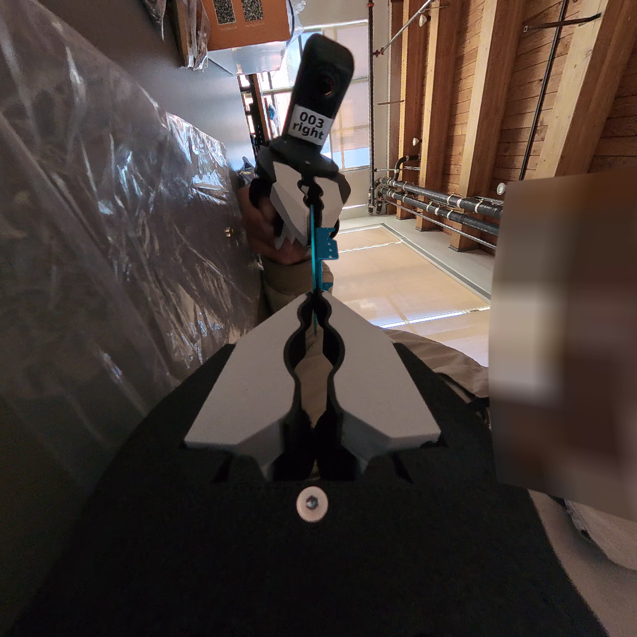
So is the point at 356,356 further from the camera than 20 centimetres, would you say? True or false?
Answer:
False.
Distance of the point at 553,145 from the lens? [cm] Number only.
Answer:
230.0
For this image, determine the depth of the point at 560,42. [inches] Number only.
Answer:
94.8
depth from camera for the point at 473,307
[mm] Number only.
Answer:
2816
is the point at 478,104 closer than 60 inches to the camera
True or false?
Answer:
False.
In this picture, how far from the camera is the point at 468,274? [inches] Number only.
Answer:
129.2
